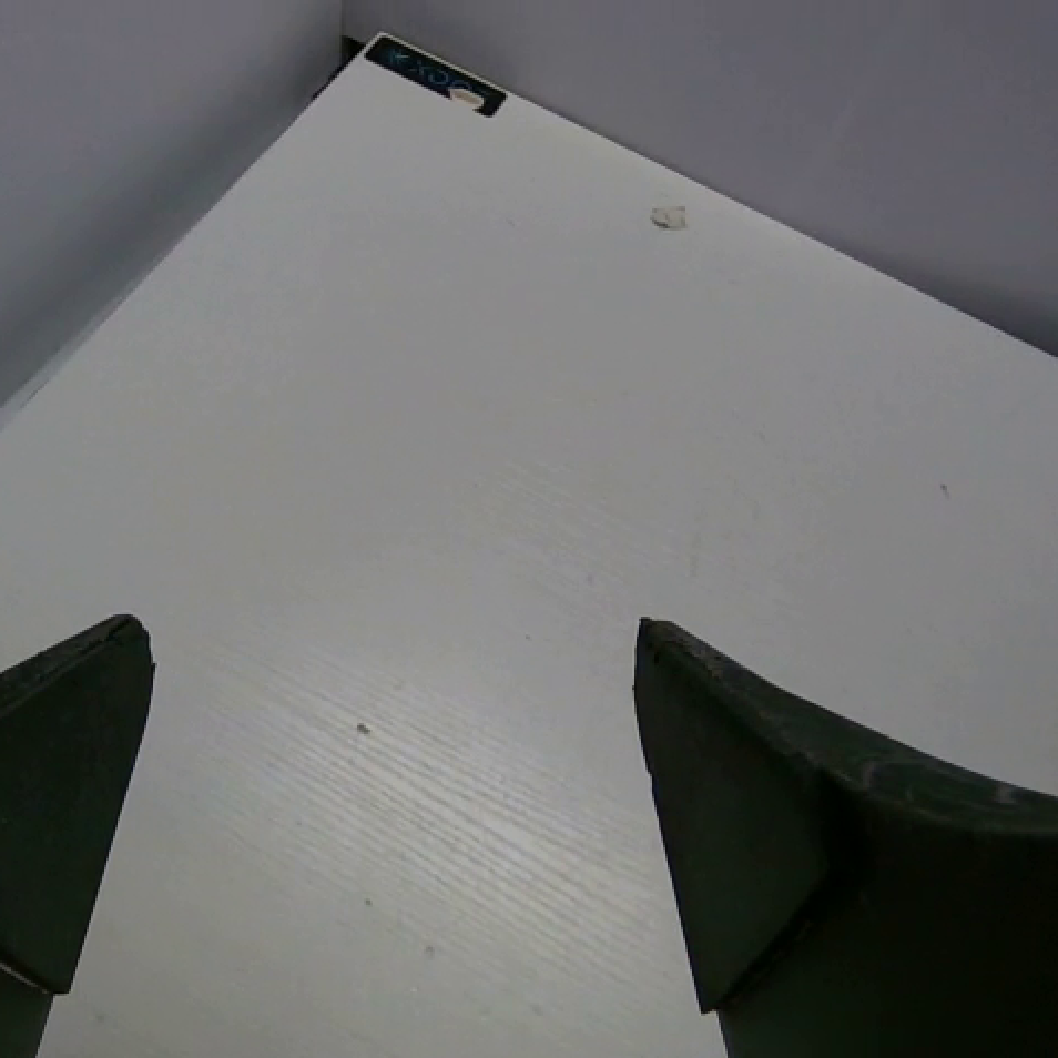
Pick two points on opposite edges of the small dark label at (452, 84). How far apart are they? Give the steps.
Real size ≈ 10.9 cm
Edges: (374, 47), (498, 106)
Apparent size = √((498 - 374)² + (106 - 47)²) = 137 px
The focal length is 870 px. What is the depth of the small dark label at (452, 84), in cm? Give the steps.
Depth = focal length · real size / apparent size = 870 · 10.9 / 137 = 69.2 cm
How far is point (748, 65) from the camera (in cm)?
58.3
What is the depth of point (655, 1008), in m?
0.392
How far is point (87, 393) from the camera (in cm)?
49.2
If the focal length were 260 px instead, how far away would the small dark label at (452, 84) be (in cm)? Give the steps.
Depth = focal length · real size / apparent size = 260 · 10.9 / 137 = 20.7 cm
